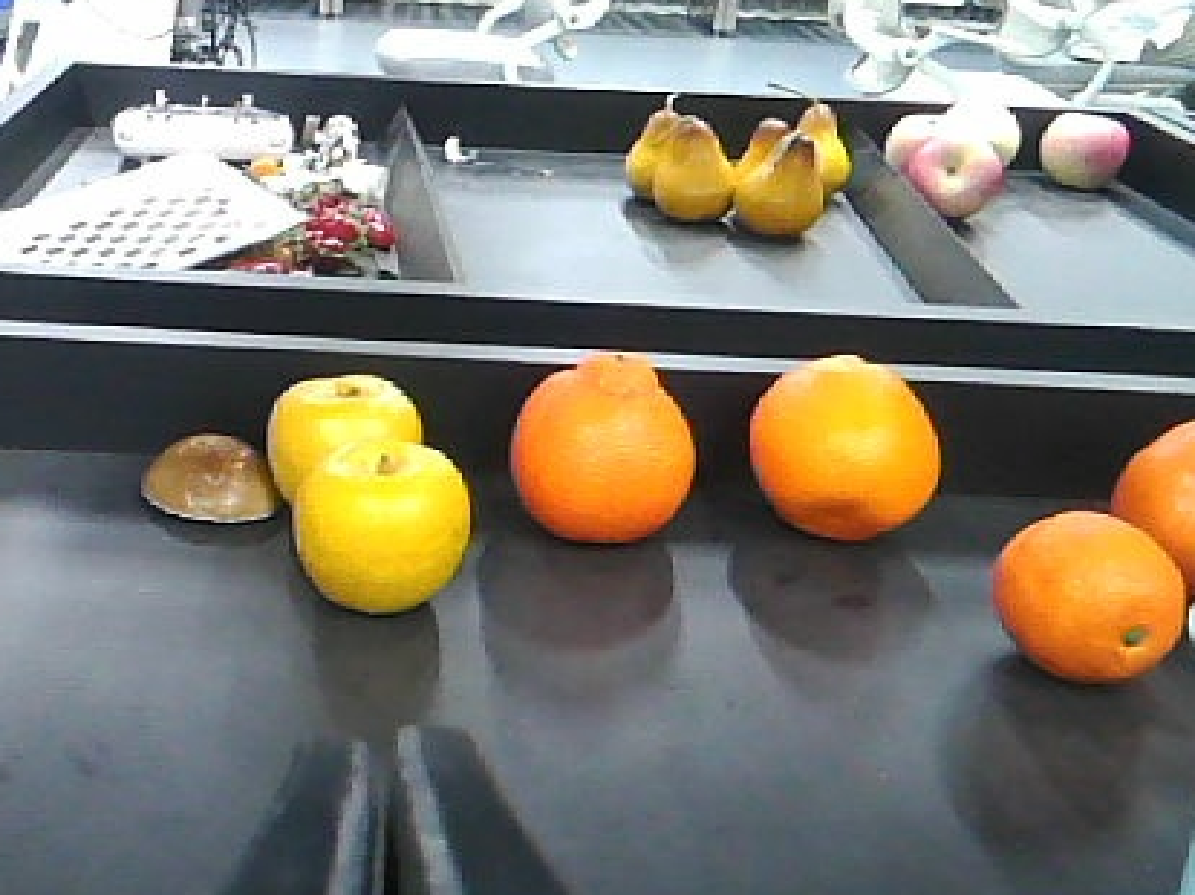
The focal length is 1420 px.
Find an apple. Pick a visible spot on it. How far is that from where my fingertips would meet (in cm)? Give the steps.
Where the fingertips would meet: at (393, 836), depth ≈ 12.0 cm
Apple: at (1086, 145), depth ≈ 144.5 cm
Ahead = object depth − fingertip depth = 144.5 − 12.0 = 132.5 cm
Right of the fingertips ≈ 70.0 cm
Down from the fingertips ≈ -36.8 cm
Straight-line distance = √(ahead² + right² + down²) = √(132.5² + 70.0² + (-36.8)²) = 154.3 cm
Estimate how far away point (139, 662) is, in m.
0.628
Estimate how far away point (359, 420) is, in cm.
72.4
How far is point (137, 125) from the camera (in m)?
1.354
